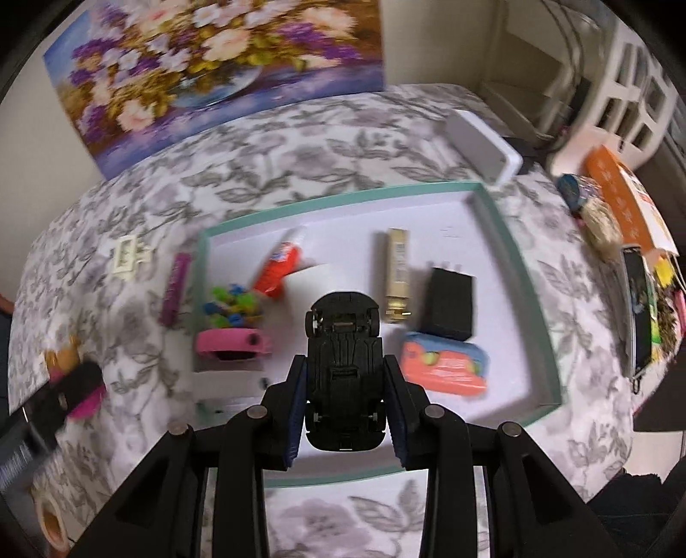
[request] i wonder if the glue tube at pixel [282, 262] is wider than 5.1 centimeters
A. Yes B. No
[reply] B
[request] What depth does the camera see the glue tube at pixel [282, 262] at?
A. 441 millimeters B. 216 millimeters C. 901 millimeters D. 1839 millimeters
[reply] B
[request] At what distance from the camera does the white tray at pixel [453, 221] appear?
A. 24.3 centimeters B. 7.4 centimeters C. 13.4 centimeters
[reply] A
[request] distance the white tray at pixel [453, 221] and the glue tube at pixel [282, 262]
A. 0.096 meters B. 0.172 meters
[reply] B
